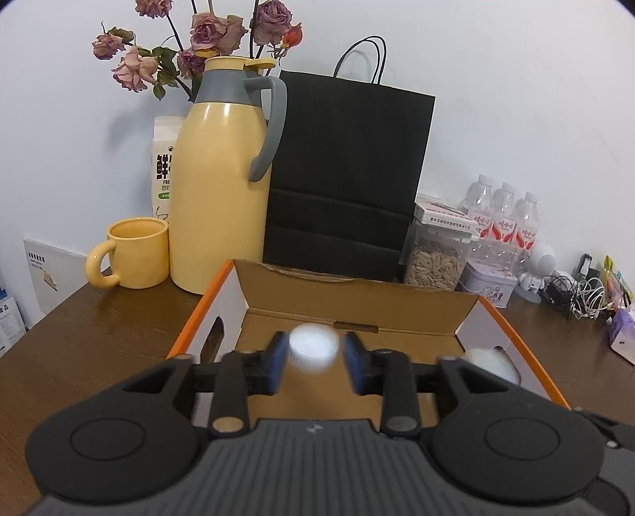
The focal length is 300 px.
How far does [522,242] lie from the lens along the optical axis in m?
0.510

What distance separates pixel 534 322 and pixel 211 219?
58.6 cm

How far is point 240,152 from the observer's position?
32.0cm

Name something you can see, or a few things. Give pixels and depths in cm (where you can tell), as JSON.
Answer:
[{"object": "blurred white-capped bottle", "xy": [314, 351]}, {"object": "yellow thermos jug", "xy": [222, 183], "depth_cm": 32.6}, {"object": "seed jar", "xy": [435, 258], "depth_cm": 47.0}, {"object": "black paper bag", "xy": [349, 175], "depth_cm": 45.2}, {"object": "open cardboard box", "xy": [357, 302], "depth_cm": 35.7}, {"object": "yellow mug", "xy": [135, 254], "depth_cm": 34.1}]

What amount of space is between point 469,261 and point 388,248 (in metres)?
0.173

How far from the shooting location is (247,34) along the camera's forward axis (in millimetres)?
375

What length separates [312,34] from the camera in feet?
1.463

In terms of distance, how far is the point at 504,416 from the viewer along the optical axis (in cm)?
5.4

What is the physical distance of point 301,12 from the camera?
0.425 metres

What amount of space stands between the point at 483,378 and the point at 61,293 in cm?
116.7

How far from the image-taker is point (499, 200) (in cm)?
52.0

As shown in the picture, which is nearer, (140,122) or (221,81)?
(221,81)

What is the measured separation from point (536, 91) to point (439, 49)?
243mm

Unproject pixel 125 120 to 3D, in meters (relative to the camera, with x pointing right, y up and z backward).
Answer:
(-0.452, 0.344, -0.536)

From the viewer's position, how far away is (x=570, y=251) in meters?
0.557

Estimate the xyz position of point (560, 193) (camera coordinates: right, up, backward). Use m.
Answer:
(0.578, 0.169, -0.508)

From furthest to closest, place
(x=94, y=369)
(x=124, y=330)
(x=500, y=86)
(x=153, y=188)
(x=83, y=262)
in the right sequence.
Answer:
1. (x=83, y=262)
2. (x=500, y=86)
3. (x=153, y=188)
4. (x=124, y=330)
5. (x=94, y=369)

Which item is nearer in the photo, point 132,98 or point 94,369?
point 94,369
